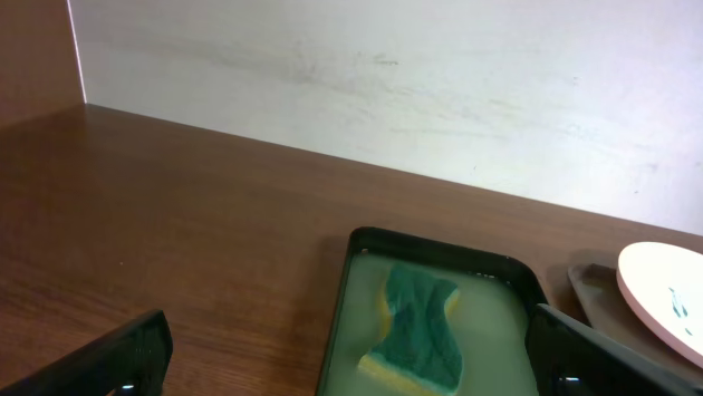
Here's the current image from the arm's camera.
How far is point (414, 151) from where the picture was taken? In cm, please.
61.2 cm.
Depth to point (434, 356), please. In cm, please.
26.9 cm.
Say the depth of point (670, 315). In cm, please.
38.3 cm.
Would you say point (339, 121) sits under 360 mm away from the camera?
No.
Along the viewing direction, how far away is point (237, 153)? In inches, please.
22.5 in.
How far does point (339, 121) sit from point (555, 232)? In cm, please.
37.6 cm.
